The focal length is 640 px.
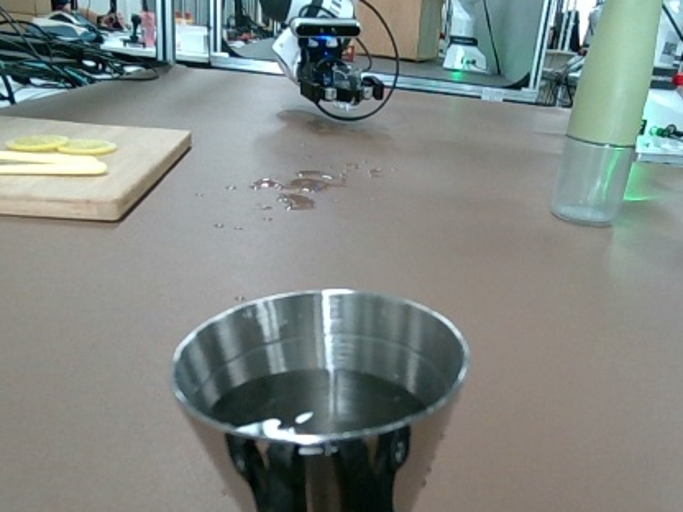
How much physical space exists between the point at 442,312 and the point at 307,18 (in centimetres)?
78.6

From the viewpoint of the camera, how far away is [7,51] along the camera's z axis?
4.635 feet

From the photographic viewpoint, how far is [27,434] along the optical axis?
0.263 meters

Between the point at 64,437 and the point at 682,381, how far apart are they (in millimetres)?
321

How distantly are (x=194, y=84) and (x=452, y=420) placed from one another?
1302mm

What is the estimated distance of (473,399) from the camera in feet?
1.027

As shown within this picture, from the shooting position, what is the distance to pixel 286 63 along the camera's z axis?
1110 mm

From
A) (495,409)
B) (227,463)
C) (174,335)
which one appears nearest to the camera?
(227,463)

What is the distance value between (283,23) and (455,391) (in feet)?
3.797

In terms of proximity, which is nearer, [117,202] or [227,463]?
[227,463]

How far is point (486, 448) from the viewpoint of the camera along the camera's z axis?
0.275 m

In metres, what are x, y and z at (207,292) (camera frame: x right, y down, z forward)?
(-0.084, 0.024, 0.411)

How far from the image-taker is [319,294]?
125mm

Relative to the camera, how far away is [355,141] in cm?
97.0

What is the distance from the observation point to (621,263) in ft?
1.791

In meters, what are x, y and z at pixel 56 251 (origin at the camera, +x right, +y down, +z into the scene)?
(-0.198, -0.002, 0.457)

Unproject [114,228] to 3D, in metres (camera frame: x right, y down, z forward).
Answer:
(-0.177, -0.020, 0.512)

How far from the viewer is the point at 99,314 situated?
0.371 metres

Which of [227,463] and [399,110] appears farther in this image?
[399,110]

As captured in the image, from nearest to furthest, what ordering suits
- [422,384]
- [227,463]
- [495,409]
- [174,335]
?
[227,463]
[422,384]
[495,409]
[174,335]

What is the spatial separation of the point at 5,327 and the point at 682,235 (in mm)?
623

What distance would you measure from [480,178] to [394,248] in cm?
34.4

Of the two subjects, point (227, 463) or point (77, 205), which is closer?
point (227, 463)
